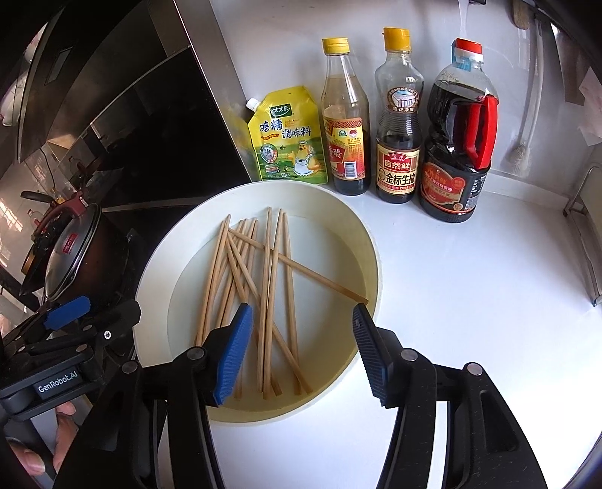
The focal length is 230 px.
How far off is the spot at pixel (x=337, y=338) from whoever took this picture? 222 mm
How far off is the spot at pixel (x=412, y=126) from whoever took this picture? 235 mm
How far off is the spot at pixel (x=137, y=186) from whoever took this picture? 472 mm
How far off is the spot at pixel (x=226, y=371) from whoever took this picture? 72 mm
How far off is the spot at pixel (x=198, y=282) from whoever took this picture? 299 mm
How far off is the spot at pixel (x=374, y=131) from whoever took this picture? 298 mm
